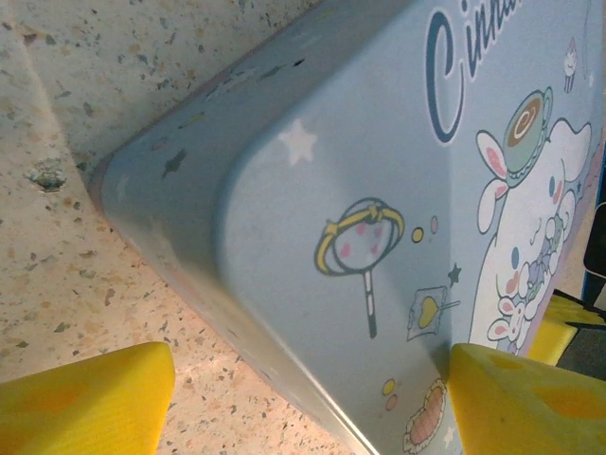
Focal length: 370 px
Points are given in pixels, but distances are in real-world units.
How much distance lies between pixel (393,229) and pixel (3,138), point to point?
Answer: 9.2 cm
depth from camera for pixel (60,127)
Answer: 9.3 cm.
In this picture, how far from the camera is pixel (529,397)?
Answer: Somewhere near 6.5 cm.
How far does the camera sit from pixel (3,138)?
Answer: Looks like 8.6 cm.
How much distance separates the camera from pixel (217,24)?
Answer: 11.7 cm from the camera.
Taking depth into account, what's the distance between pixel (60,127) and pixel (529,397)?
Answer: ~12.0 cm
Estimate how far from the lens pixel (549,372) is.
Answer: Pixel (549,372) sits about 7.3 cm away.
